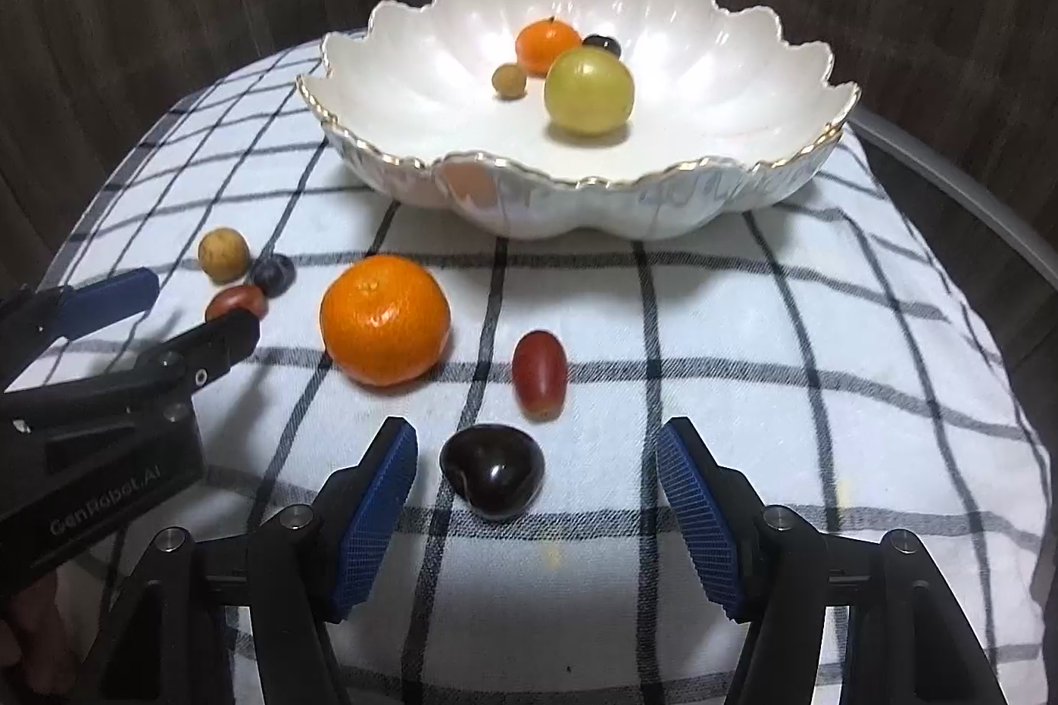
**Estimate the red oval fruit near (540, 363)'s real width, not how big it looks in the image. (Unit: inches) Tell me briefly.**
Close to 0.7 in.

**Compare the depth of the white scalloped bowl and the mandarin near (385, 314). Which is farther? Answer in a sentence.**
It would be the white scalloped bowl.

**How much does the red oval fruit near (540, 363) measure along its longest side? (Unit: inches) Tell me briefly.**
Roughly 1.1 in at its longest.

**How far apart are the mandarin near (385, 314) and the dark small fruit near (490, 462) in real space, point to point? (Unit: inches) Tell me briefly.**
approx 2.1 in

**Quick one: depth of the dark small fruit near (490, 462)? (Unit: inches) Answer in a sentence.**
Its depth is about 4.5 in.

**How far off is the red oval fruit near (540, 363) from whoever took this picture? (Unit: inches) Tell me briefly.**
Somewhere near 5.7 in.

